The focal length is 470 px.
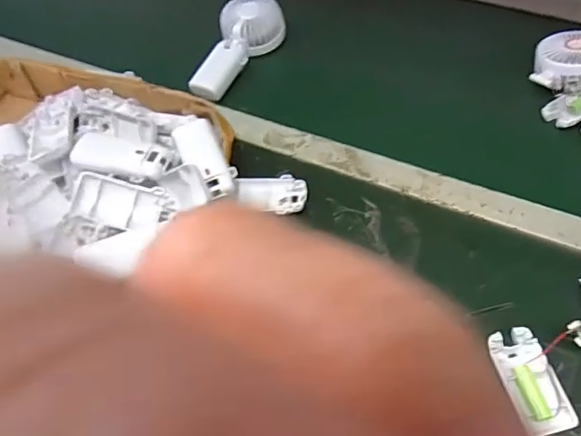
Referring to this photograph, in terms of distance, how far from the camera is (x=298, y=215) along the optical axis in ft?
1.728

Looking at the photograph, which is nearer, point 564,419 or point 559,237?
point 564,419

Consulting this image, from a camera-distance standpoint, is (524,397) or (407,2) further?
(407,2)

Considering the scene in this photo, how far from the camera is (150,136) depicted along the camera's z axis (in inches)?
20.90

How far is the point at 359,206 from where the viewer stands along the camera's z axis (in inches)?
20.73

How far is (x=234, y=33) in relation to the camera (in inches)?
26.57

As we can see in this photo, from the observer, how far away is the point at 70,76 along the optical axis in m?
0.637

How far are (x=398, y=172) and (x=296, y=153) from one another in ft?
0.417

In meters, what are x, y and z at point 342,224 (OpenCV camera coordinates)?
(0.060, 0.009, 0.519)

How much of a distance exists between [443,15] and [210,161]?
0.527m

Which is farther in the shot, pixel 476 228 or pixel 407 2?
pixel 407 2

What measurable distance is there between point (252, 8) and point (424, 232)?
15.74 inches

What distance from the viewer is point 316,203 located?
0.536m

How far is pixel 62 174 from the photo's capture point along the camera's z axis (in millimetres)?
517

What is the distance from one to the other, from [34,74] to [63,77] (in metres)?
0.039

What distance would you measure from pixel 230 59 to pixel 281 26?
0.101m

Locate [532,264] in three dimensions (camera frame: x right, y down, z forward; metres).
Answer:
(0.247, 0.047, 0.447)

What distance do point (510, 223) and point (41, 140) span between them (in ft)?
1.682

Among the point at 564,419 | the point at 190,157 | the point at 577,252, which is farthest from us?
the point at 190,157

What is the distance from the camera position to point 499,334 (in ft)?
1.329

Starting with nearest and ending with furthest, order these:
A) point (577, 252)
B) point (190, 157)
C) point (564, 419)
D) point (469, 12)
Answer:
point (564, 419) → point (577, 252) → point (190, 157) → point (469, 12)

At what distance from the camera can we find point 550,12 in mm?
709

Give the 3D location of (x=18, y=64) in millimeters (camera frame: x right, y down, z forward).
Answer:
(-332, -187, 648)
